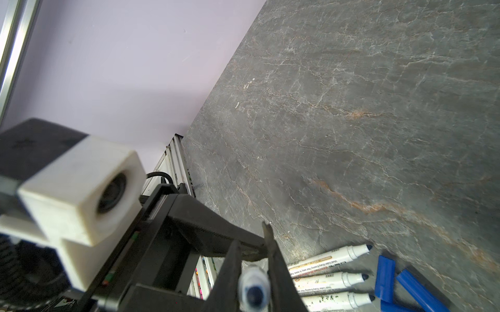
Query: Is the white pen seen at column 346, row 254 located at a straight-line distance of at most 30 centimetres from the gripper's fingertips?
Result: yes
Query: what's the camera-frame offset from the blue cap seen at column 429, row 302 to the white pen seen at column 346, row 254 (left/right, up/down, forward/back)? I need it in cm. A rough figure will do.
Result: left: 4 centimetres / up: 1 centimetre / forward: 5 centimetres
